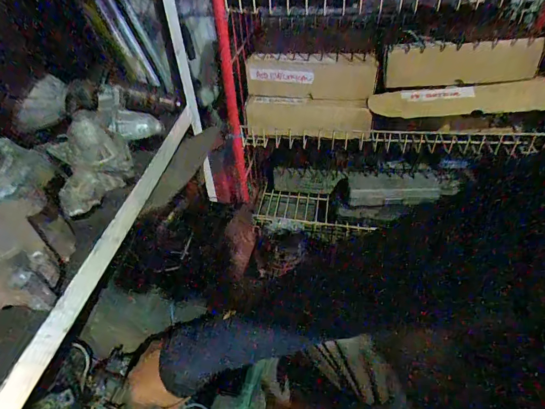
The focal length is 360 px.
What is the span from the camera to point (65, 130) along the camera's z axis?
444 mm

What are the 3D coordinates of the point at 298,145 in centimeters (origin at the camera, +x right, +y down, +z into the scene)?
(6.1, -13.7, 84.4)

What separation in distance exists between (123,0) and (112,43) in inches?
2.92

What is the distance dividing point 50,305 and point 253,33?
2.028 feet

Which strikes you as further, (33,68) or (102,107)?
(102,107)

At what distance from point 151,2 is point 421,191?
728mm

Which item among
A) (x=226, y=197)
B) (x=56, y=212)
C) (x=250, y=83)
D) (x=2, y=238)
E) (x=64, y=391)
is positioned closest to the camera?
(x=2, y=238)

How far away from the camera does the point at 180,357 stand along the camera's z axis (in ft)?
1.580

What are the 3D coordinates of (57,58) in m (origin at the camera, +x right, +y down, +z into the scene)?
(-0.303, -0.205, 0.507)

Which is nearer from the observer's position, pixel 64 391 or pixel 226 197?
pixel 64 391

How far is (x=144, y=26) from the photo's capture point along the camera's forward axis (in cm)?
63.2

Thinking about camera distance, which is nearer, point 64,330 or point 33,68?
point 64,330

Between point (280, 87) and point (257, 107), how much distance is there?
70 millimetres

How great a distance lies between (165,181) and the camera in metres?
0.575

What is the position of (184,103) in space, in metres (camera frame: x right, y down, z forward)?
(-0.165, -0.189, 0.673)

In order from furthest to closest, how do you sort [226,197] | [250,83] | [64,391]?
[226,197] > [250,83] > [64,391]

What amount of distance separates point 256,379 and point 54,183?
0.343 meters

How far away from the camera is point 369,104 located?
0.710 m

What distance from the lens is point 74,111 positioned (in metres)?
0.450

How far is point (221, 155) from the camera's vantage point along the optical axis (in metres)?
0.823

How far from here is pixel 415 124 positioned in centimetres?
72.7

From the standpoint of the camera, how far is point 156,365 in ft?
1.572

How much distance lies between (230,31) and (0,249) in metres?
0.524
